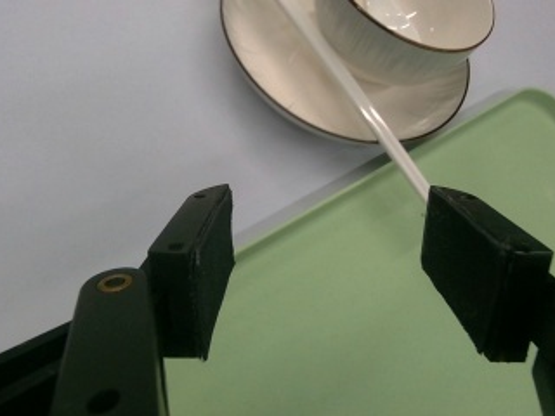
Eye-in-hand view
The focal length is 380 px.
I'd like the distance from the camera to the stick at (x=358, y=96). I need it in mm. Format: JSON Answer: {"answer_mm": 234}
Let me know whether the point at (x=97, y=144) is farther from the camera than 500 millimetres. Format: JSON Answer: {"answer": false}
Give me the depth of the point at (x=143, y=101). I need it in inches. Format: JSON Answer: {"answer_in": 9.4}
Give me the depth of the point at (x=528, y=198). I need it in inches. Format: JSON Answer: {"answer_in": 10.8}
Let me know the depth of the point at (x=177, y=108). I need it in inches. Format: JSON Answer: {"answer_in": 9.5}
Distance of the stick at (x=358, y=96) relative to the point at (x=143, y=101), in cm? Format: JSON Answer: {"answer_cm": 13.4}
